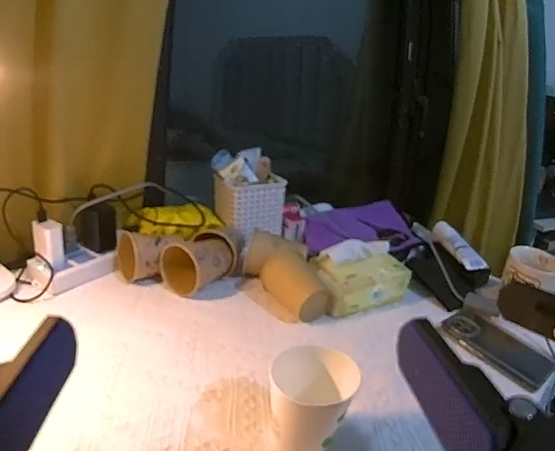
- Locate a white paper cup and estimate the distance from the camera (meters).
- x=312, y=410, 0.260 m
